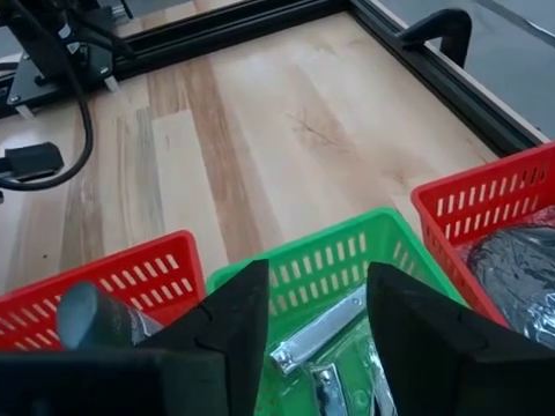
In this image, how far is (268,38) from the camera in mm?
474

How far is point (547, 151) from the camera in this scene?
0.22 metres

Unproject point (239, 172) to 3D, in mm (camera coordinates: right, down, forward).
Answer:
(-33, -31, 330)

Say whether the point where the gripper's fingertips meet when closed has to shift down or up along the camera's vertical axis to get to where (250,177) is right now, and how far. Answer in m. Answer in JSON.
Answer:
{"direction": "up", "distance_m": 0.046}

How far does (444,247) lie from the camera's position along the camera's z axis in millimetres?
190

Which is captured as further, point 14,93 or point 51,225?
point 14,93

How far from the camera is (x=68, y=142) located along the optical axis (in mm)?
403

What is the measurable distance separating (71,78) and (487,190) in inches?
17.83

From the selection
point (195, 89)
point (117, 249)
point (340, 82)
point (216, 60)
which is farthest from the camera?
point (216, 60)

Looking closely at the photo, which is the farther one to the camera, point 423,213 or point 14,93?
point 14,93

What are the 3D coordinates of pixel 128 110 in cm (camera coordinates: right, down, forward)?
(-16.8, -11.0, 42.4)

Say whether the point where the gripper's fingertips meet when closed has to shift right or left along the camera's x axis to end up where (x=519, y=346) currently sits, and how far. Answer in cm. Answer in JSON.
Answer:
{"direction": "right", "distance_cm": 2.7}

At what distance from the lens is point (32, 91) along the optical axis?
439 mm

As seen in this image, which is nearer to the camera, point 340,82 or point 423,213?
point 423,213

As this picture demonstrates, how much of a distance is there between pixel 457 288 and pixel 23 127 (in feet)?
1.58

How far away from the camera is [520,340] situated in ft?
0.20

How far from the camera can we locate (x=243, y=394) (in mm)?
73

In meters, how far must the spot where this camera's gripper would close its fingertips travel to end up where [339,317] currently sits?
0.13

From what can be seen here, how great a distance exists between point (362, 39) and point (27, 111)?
40.3cm

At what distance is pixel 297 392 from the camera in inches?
8.10

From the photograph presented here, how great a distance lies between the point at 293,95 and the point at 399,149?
0.13 metres

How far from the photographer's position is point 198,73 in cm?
44.8

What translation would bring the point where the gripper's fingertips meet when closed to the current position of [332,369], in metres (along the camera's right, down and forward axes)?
(0.017, 0.067, 0.090)

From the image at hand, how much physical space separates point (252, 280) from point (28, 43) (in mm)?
468

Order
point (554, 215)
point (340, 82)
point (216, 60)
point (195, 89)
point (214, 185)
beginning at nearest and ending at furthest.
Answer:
point (554, 215) < point (214, 185) < point (340, 82) < point (195, 89) < point (216, 60)

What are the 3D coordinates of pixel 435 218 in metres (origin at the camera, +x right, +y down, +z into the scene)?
(0.097, 0.007, 0.228)

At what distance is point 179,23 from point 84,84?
0.482 ft
